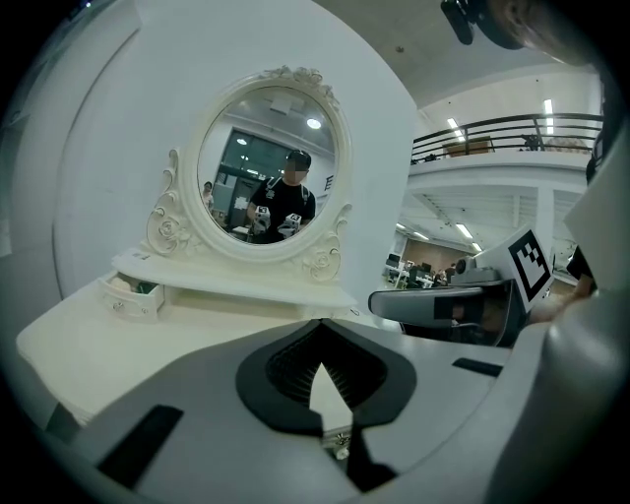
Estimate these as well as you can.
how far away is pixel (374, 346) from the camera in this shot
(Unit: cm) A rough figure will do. Close to 7 cm.
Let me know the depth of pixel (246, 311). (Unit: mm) Around 409 mm.
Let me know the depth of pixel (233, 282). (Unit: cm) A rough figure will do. 39 cm from the camera.
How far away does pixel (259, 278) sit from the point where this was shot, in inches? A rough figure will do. Depth: 18 in.
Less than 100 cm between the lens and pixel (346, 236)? Yes
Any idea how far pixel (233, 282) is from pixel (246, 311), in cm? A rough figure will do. Looks like 10 cm.
